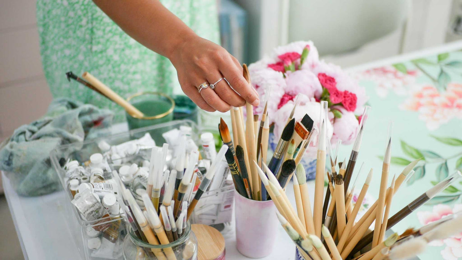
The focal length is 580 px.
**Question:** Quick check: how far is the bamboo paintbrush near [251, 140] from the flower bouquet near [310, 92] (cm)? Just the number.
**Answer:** 21

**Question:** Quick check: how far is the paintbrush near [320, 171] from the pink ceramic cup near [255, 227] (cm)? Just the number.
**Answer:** 17

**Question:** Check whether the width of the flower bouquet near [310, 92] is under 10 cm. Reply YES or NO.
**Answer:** NO.

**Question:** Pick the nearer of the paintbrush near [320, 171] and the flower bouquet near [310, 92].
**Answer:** paintbrush

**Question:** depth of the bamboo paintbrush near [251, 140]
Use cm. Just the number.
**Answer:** 93

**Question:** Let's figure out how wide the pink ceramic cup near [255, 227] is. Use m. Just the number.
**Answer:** 0.07

